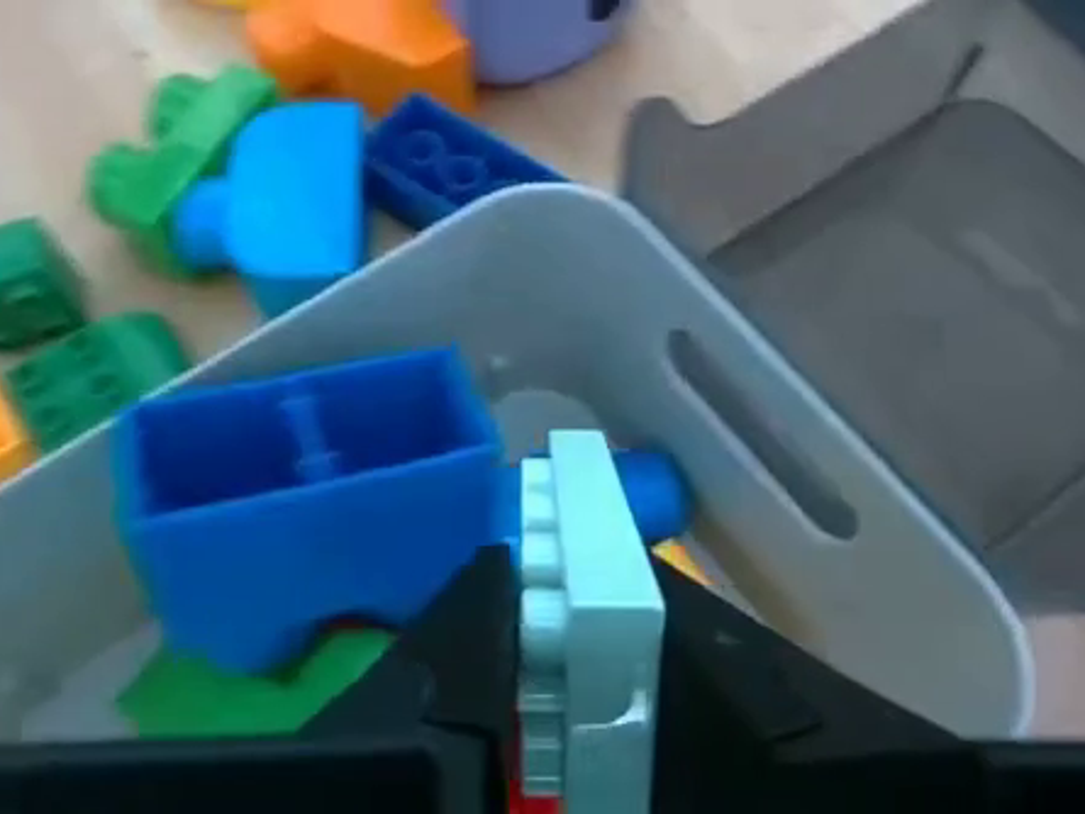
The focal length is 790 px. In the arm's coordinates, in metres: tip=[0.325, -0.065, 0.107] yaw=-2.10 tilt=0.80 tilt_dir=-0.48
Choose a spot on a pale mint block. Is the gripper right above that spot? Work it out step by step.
Pale mint block: pixel (581, 639)
Going straight down, the gripper lands at: (569, 576)
Gap right in the picture ≈ 0.001 m
Gap up in the picture ≈ -0.015 m
Picture right, in the arm's axes = (cos(yaw), sin(yaw)) = (cos(-2.10), sin(-2.10)) = (-0.505, -0.863)
Picture up, in the arm's axes = (-sin(yaw), cos(yaw)) = (0.863, -0.505)
Move = gap right · picture right + gap up · picture up = 0.001 · (-0.505, -0.863) + (-0.015) · (0.863, -0.505) = (-0.013, 0.007) m
Goal = tip + move = (0.325, -0.065) + (-0.013, 0.007) = (0.312, -0.058) m
Length of the move = √((-0.013)² + 0.007²) = 0.015 m
Lined up (within 0.02 m)? 0.015 < 0.02, so yes
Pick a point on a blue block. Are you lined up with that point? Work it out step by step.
Blue block: pixel (303, 498)
Going straight down, the gripper lands at: (569, 576)
Gap right in the picture ≈ -0.043 m
Gap up in the picture ≈ 0.018 m
Picture right, in the arm's axes = (cos(yaw), sin(yaw)) = (cos(-2.10), sin(-2.10)) = (-0.505, -0.863)
Picture up, in the arm's axes = (-sin(yaw), cos(yaw)) = (0.863, -0.505)
Move = gap right · picture right + gap up · picture up = -0.043 · (-0.505, -0.863) + 0.018 · (0.863, -0.505) = (0.037, 0.028) m
Goal = tip + move = (0.325, -0.065) + (0.037, 0.028) = (0.362, -0.037) m
Length of the move = √(0.037² + 0.028²) = 0.046 m
Lined up (within 0.02 m)? 0.046 ≥ 0.02, so no
